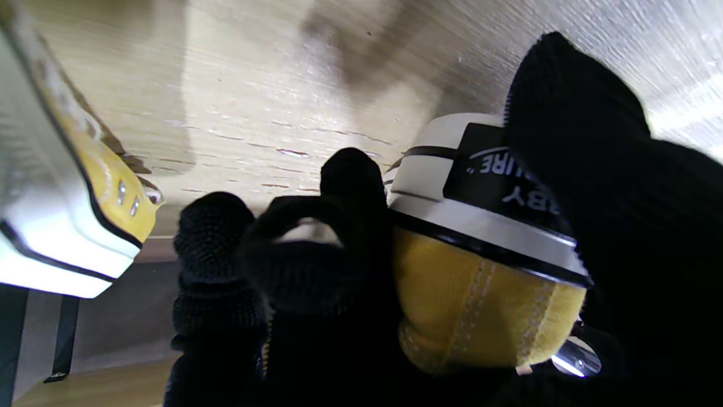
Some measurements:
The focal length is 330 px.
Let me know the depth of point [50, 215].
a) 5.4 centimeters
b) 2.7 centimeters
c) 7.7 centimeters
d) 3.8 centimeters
c

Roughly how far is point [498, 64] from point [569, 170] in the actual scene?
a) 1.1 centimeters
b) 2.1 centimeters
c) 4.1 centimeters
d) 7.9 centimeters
d

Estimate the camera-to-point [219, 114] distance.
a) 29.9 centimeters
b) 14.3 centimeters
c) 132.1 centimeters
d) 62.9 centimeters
b

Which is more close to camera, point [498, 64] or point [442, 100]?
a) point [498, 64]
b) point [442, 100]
a

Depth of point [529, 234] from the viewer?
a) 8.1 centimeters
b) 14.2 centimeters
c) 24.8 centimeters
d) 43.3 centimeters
a

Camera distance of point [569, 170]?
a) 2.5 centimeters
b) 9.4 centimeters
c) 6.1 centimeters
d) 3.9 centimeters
c

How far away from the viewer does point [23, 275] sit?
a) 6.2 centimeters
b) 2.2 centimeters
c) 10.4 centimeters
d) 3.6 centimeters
c

